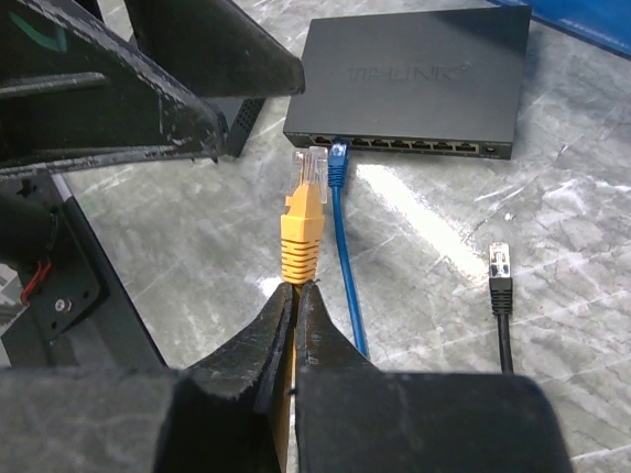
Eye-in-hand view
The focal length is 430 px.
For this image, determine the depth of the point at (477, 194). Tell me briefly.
The point at (477, 194) is at a depth of 0.286 meters.

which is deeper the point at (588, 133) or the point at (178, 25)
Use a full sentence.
In terms of distance to the camera, between the point at (588, 133) and the point at (178, 25) the larger belongs to the point at (588, 133).

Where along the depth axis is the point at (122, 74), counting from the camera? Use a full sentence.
Looking through the camera, the point at (122, 74) is about 0.116 meters away.

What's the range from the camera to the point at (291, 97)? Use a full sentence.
From where the picture was taken, the point at (291, 97) is about 0.325 meters away.

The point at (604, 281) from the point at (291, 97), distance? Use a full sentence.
The actual distance between the point at (604, 281) and the point at (291, 97) is close to 0.239 meters.

